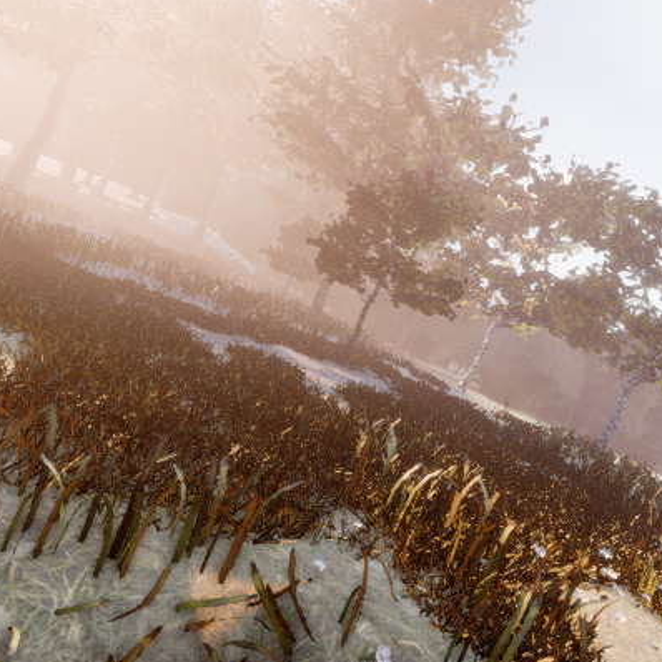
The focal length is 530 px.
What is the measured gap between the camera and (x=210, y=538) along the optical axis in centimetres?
573

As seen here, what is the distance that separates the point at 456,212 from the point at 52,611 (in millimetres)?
21224

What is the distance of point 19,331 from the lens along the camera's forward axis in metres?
9.75

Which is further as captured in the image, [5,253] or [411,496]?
[5,253]

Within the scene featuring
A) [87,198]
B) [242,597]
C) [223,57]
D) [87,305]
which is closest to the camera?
[242,597]

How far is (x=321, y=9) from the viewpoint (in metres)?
36.2

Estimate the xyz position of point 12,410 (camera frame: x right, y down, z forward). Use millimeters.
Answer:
(-3815, 952, 6690)

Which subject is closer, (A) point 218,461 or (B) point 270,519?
(B) point 270,519

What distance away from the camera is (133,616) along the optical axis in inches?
175

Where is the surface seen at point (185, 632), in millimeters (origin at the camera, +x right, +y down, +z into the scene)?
(-1213, 2557, 4614)

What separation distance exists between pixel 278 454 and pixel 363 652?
3.91 meters

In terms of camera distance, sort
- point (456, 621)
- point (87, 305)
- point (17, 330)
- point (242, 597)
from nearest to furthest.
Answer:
point (242, 597), point (456, 621), point (17, 330), point (87, 305)

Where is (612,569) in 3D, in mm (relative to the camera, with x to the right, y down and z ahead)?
(4868, 4097, 8878)

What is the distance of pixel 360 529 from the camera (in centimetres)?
674

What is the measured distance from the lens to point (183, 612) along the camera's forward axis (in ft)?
15.4

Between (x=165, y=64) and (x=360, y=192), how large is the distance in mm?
33095

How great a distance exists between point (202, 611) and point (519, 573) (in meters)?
5.03

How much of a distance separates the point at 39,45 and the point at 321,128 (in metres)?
23.1

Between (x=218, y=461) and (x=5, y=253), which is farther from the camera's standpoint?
(x=5, y=253)

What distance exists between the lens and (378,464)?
1002 centimetres

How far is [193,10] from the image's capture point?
41.8 metres

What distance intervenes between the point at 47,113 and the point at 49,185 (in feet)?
41.7

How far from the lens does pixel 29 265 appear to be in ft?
54.0
